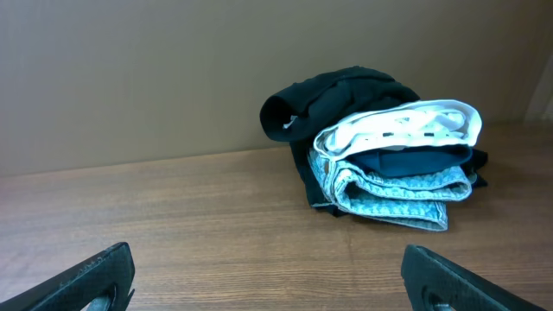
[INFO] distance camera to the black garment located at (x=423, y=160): 0.35m
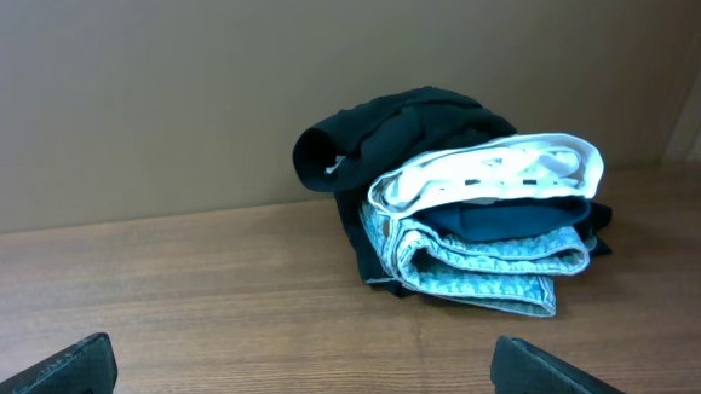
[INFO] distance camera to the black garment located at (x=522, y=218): 0.35m
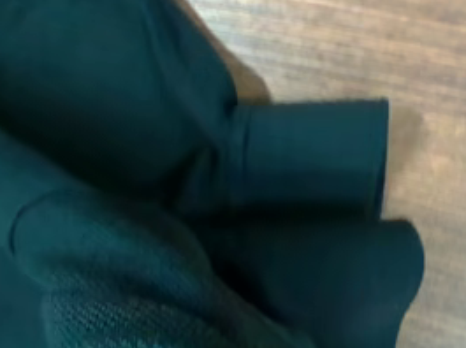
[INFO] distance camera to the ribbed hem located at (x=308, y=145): 0.25m
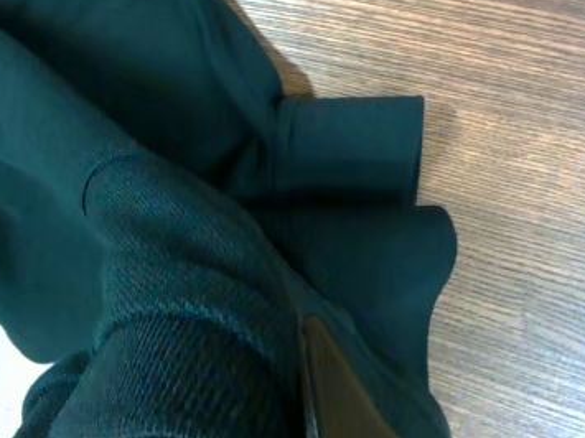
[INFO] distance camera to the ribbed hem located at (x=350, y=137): 0.25m
